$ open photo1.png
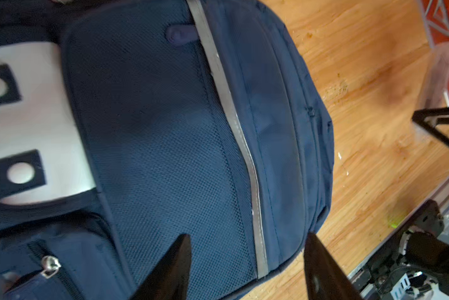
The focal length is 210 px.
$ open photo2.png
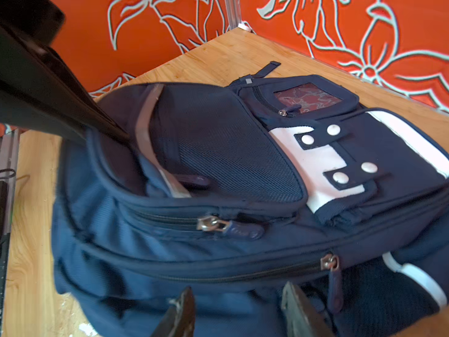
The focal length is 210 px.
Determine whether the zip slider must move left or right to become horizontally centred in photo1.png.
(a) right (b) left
(a)
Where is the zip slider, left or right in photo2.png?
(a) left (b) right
(b)
